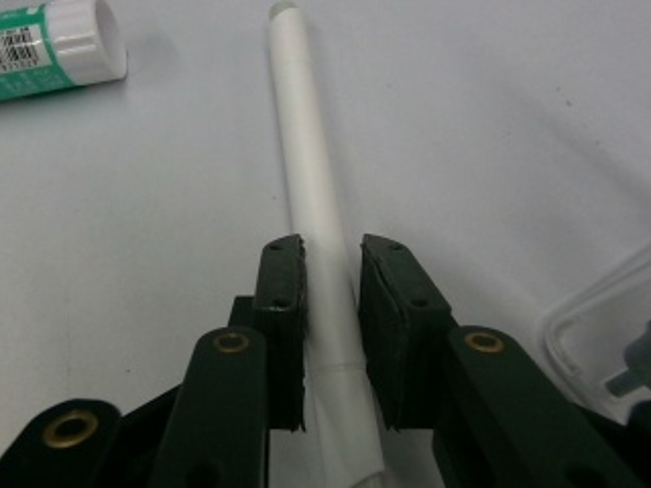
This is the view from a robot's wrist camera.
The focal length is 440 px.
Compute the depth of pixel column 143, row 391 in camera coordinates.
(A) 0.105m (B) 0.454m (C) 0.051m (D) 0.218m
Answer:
A
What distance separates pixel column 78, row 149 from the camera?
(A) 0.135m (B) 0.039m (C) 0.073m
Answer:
A
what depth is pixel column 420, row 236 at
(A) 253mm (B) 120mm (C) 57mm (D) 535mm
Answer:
B
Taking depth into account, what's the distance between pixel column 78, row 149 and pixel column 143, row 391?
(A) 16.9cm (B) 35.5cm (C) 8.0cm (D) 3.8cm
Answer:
C
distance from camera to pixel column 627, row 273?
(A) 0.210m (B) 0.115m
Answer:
B
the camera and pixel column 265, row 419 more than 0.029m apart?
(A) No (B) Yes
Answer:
B
